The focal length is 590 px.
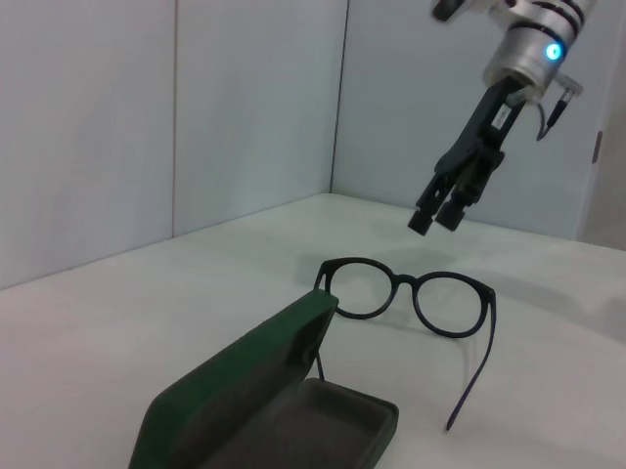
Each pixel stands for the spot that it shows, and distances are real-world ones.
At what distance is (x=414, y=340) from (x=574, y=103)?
1.601 feet

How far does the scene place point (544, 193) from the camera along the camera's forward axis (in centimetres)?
84.3

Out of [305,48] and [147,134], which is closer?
[147,134]

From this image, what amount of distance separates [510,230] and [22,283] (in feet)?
2.102

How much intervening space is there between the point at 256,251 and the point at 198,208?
0.095m

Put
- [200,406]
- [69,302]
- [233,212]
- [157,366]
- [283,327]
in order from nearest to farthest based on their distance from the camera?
[200,406] → [283,327] → [157,366] → [69,302] → [233,212]

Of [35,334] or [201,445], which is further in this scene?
[35,334]

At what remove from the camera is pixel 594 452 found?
36.3 cm

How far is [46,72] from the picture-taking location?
1.622ft

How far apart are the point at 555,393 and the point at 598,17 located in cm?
55.3

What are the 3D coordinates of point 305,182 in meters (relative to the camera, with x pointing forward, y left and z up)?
(0.929, 0.001, 0.086)

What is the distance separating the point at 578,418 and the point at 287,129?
0.560m

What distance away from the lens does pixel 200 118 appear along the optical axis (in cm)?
67.1

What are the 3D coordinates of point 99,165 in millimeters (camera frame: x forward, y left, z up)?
(565, 195, 68)

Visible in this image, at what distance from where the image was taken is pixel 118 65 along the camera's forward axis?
1.825 ft

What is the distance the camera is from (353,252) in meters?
0.700

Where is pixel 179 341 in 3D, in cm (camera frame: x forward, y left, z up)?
(45.5, 9.7, -8.0)

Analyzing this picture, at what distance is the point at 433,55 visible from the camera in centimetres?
87.3

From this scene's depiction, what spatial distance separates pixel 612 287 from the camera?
655mm

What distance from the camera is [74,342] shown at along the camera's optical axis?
0.440 meters

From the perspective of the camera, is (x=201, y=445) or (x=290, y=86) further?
(x=290, y=86)

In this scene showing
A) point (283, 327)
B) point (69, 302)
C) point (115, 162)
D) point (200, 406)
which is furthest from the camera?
point (115, 162)

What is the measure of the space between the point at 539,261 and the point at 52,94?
56.3 centimetres
